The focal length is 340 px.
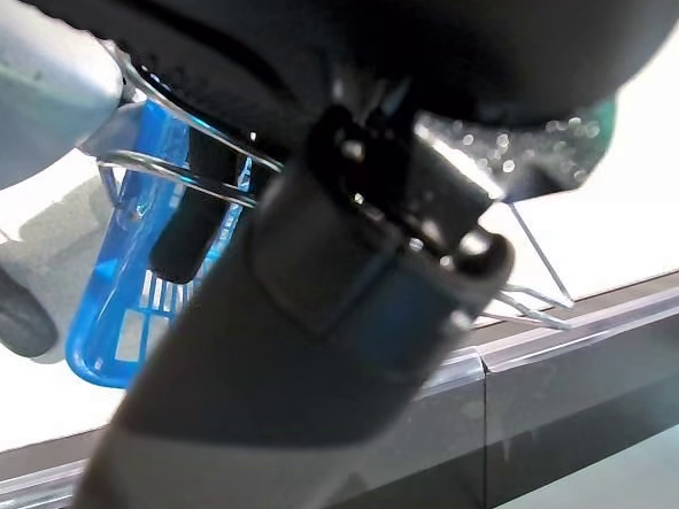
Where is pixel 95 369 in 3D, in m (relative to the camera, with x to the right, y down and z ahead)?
(-0.154, 0.073, 0.219)

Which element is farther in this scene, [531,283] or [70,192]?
[531,283]

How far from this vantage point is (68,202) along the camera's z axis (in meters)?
0.466

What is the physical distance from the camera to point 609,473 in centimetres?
63.2

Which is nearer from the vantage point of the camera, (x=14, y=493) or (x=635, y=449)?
(x=14, y=493)

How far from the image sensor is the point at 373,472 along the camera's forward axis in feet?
1.677

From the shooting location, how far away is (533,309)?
2.328 feet

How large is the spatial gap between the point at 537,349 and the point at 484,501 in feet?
0.977

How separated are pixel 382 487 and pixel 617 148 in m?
0.776

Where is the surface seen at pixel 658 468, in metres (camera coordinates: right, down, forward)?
(0.626, 0.418, 0.627)

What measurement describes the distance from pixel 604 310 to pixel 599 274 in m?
0.141

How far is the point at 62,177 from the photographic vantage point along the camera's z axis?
1.507 ft

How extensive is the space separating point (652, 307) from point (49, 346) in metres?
1.009

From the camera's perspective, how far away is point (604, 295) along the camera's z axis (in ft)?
2.428

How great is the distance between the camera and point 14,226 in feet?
1.492

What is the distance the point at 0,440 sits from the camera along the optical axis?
1.622 ft

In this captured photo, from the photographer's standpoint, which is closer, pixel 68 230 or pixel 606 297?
pixel 68 230

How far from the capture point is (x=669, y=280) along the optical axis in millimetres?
759

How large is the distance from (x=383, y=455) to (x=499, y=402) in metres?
0.210

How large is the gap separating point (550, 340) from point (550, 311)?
0.136 meters

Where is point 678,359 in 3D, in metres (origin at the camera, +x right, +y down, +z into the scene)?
(0.675, 0.208, 0.653)
